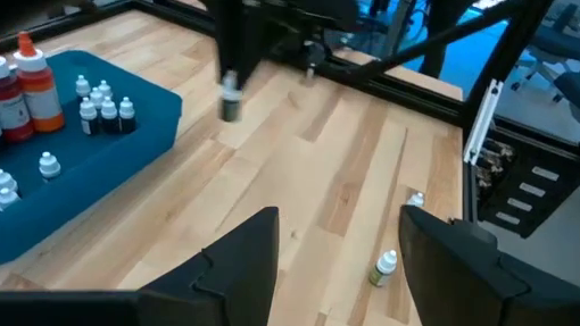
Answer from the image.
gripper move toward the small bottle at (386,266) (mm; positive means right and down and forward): [67, 172, 215]
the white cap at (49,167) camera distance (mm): 369
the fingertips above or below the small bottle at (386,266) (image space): above
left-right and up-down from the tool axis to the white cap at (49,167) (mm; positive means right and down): [-273, 78]
